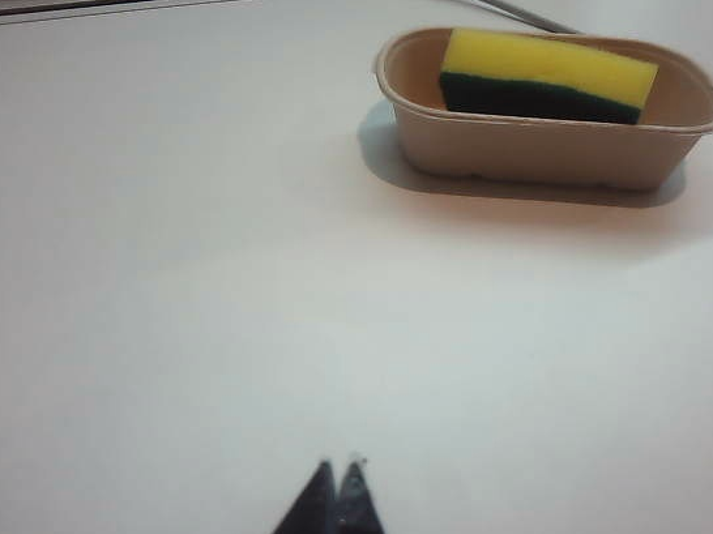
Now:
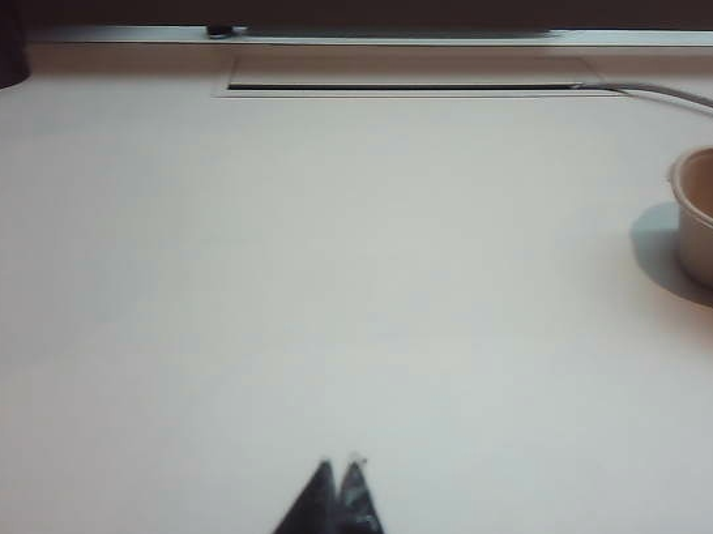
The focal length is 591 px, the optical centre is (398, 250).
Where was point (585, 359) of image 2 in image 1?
[307, 272]
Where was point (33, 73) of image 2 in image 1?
out of view
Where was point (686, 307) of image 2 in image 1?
[411, 198]
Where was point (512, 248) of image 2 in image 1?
[235, 169]
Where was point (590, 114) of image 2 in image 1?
[327, 11]
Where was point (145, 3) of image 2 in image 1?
out of view
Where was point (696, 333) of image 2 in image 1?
[419, 222]
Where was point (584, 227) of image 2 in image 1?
[314, 134]
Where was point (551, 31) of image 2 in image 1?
out of view
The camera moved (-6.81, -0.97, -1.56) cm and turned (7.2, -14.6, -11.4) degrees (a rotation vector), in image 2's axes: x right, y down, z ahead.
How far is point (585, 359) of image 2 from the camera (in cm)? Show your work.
Same point in image 1: (307, 272)
Lens distortion: small
Without the rotation = (307, 272) rotated by (-7.2, 14.6, 11.4) degrees = (448, 343)
Shift in x = 448 - 585 = -137 px
Pixels from centre = 448 - 398 = 50 px
Depth = (focal length * move right - pixels from centre * move ahead) / shift = (591 * (-6.81) - 50 * (-1.56)) / (-137) = (-4024.71 - (-78)) / (-137) = -3946.71 / (-137) = 28.8 cm
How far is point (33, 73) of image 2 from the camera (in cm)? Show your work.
Same point in image 1: out of view, so can't triangulate
Depth ≈ 57.9 cm
